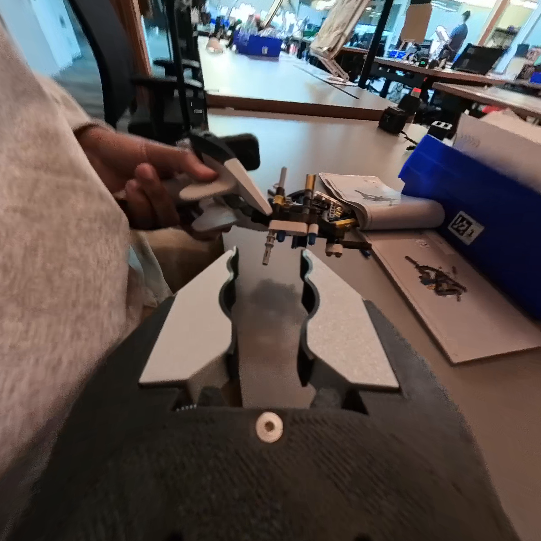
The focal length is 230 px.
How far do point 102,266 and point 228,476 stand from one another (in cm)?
16.9

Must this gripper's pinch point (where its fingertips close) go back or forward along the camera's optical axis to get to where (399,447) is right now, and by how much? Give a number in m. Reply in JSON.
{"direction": "back", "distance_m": 0.106}

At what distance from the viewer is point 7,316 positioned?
0.108 m

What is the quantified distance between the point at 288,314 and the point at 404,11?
22.879ft

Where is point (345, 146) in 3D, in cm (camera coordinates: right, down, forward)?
(19.2, -31.9, 58.2)

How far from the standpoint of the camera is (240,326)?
0.207m

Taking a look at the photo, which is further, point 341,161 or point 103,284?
point 341,161

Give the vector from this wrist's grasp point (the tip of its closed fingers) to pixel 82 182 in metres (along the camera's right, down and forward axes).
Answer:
(-0.137, -0.050, 0.012)

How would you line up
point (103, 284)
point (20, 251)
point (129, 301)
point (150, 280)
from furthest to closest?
1. point (150, 280)
2. point (129, 301)
3. point (103, 284)
4. point (20, 251)

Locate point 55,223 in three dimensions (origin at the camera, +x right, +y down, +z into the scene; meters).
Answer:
(-0.135, -0.030, 0.143)

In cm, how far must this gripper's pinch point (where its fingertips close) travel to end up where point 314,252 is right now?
14.9

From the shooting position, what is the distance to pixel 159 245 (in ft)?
1.072

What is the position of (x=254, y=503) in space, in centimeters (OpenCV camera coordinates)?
(-0.3, 4.1, 4.0)

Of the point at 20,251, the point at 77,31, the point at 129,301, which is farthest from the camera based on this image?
the point at 77,31

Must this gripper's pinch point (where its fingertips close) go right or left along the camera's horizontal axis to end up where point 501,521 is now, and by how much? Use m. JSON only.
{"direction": "right", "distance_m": 0.042}

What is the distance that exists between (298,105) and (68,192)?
78.4 cm

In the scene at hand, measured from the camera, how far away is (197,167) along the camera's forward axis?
195 mm

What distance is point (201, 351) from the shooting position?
7.1cm

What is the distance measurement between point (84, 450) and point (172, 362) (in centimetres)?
2.4

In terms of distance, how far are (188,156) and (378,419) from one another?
219 millimetres

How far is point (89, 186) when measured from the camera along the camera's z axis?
0.168 m

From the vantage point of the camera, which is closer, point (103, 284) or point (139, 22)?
point (103, 284)

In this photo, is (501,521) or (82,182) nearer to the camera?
(501,521)

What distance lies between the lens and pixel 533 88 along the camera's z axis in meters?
3.004

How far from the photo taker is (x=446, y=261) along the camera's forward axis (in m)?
0.301

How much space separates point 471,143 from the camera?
0.295 m

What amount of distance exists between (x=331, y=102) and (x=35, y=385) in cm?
99.7
